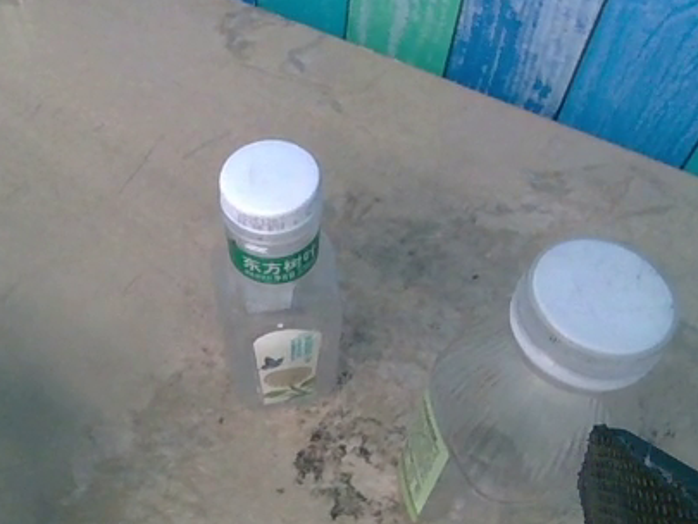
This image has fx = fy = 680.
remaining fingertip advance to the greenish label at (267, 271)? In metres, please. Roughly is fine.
0.17 m
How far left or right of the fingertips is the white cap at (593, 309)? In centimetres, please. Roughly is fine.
right: 8 cm
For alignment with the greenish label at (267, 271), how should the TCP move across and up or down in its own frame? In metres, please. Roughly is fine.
left: 0.01 m, down: 0.07 m
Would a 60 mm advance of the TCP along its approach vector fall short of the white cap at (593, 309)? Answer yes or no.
yes
